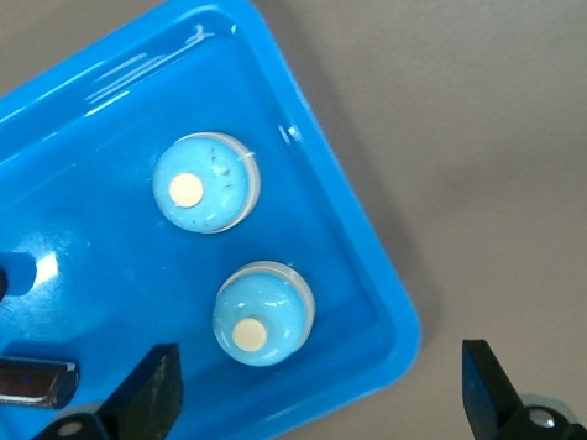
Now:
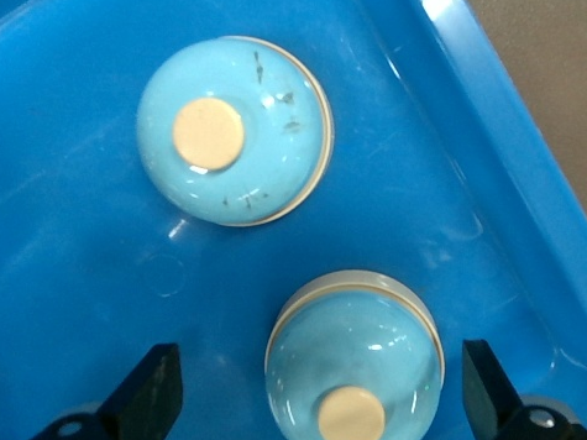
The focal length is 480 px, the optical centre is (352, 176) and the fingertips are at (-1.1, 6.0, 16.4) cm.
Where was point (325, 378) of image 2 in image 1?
[239, 314]
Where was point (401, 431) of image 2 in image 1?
[279, 346]
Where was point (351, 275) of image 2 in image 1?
[265, 263]
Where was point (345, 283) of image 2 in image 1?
[259, 267]
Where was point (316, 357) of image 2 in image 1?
[237, 304]
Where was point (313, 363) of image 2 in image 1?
[235, 307]
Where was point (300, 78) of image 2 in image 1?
[236, 159]
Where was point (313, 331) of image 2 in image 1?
[237, 291]
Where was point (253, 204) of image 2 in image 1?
[208, 224]
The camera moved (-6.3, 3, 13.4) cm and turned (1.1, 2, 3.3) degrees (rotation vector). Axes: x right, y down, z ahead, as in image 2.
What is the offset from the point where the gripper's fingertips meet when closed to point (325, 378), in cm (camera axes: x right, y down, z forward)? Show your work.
In image 1: (239, 314)
Lens distortion: small
Corrected for the turn = (239, 314) rotated by (-1.1, -2, -3.3) degrees = (229, 332)
Parallax in x = 229 - 325 = -96 px
Pixels from centre = 229 - 352 = -123 px
Depth = (focal length × move right - pixels from centre × move ahead) / parallax = (480 × (-6.3) - (-123) × 13.4) / (-96) = (-3024 - (-1648.2)) / (-96) = -1375.8 / (-96) = 14.3 cm
Right of the camera = (x - centre x) × depth / focal length = (325 - 352) × 14.3 / 480 = -0.8 cm
Down from the camera = (y - centre y) × depth / focal length = (378 - 176) × 14.3 / 480 = 6.0 cm
Offset = (right, down, depth) - fingertips = (-0.8, 6.0, 14.3) - (-1.1, 6.0, 16.4) = (0.3, 0.0, -2.1) cm
Between the fingers? yes
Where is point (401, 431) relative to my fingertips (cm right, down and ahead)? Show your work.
In image 1: (279, 346)
Lens distortion: small
Corrected for the turn = (279, 346) rotated by (-1.1, -2, -3.3) degrees = (272, 362)
Parallax in x = 272 - 401 = -129 px
Pixels from centre = 272 - 352 = -80 px
Depth = (focal length × move right - pixels from centre × move ahead) / parallax = (480 × (-6.3) - (-80) × 13.4) / (-129) = (-3024 - (-1072)) / (-129) = -1952 / (-129) = 15.1 cm
Right of the camera = (x - centre x) × depth / focal length = (401 - 352) × 15.1 / 480 = 1.5 cm
Down from the camera = (y - centre y) × depth / focal length = (431 - 176) × 15.1 / 480 = 8.0 cm
Offset = (right, down, depth) - fingertips = (1.5, 8.0, 15.1) - (-1.1, 6.0, 16.4) = (2.6, 2.0, -1.3) cm
Between the fingers? no
